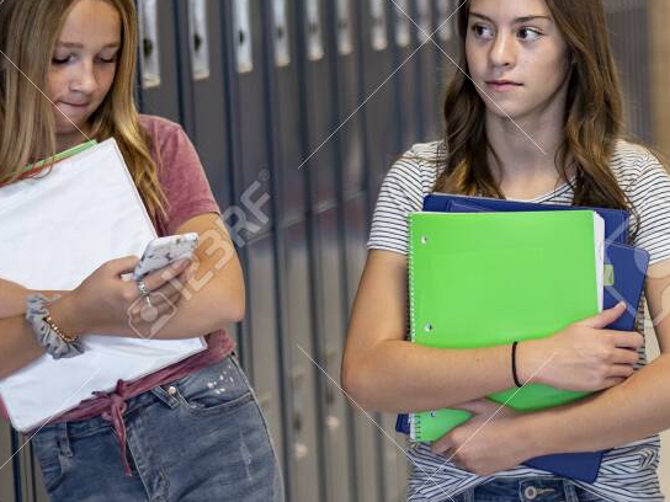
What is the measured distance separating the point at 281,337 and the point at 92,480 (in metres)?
1.71

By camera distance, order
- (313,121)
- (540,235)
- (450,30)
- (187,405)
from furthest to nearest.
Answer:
1. (450,30)
2. (313,121)
3. (187,405)
4. (540,235)

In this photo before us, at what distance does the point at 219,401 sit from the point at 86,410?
0.18 meters

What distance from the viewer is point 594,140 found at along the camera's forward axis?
6.20 ft

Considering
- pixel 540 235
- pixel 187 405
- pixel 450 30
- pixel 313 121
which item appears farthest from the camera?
pixel 450 30

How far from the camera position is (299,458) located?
393 centimetres

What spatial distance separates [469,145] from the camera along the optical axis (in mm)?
1950

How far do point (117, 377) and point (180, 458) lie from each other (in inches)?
5.4

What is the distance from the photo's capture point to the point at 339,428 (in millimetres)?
4274

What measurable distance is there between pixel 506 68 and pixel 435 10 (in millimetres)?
3443

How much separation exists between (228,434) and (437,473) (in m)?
0.39

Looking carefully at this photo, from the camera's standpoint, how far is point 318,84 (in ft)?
13.4

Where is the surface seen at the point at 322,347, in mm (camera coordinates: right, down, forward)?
(-33, 252, 4153)

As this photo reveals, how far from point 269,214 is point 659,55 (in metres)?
8.27

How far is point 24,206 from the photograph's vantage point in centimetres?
204

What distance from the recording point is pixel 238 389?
7.18 ft

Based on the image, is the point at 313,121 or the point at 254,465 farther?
the point at 313,121

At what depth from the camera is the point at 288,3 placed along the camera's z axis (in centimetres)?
389

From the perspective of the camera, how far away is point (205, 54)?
10.9ft

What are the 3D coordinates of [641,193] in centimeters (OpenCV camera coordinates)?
(37, -7, 188)

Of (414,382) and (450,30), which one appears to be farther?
(450,30)

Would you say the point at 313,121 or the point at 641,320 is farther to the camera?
the point at 313,121

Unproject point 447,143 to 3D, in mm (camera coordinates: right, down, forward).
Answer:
(140, -134, 1959)
